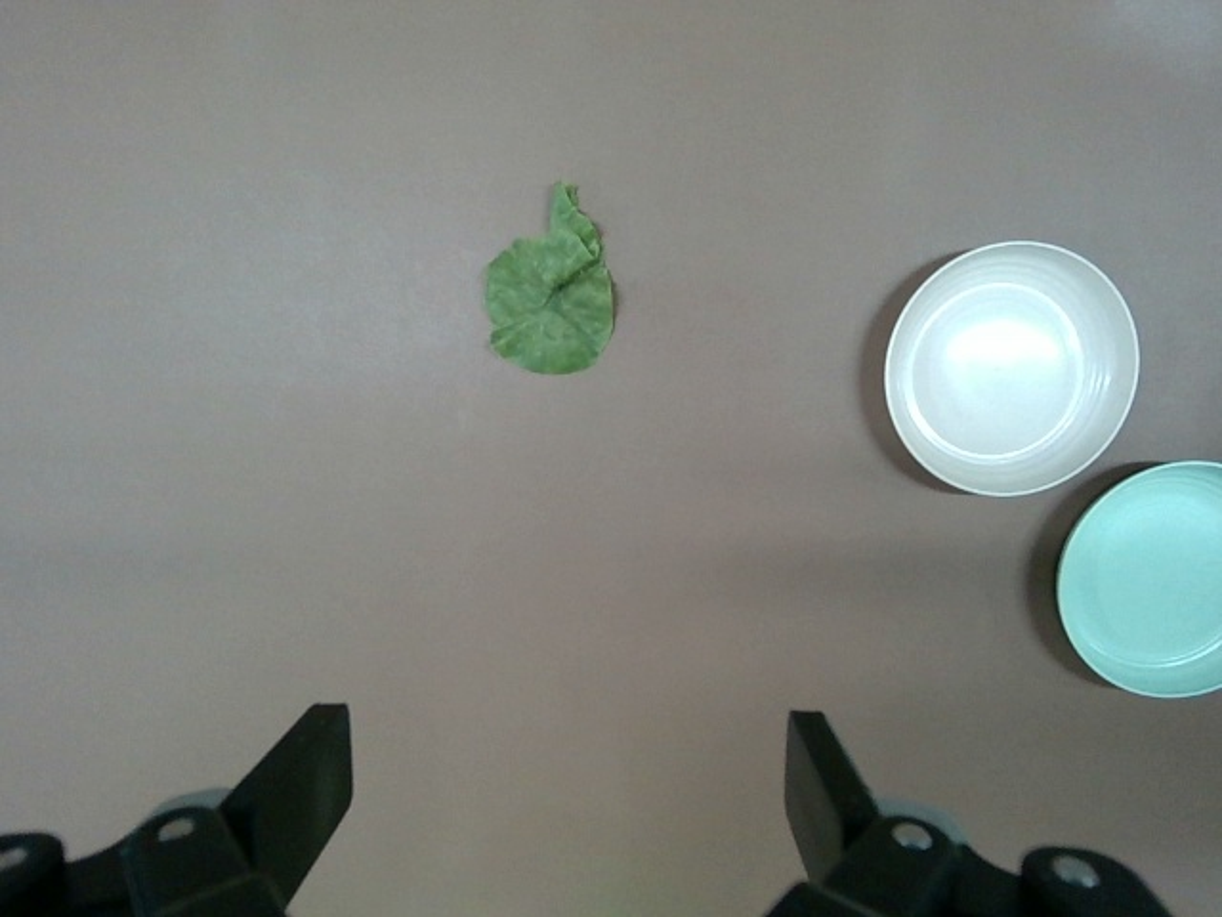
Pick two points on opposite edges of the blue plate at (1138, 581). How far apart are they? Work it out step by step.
Actual size ~ 18.4 cm
Edge pixels: (1139, 474), (1139, 692)
Apparent size = 692 - 474 = 218 px
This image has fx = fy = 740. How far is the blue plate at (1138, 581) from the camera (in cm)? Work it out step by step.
Depth = focal length * actual size / apparent size = 740 * 18.4 / 218 = 62.5 cm
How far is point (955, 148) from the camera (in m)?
0.575
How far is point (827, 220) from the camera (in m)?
0.583
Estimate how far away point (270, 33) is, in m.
0.568
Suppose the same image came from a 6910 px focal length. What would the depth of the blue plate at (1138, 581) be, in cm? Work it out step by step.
Depth = focal length * actual size / apparent size = 6910 * 18.4 / 218 = 583.2 cm
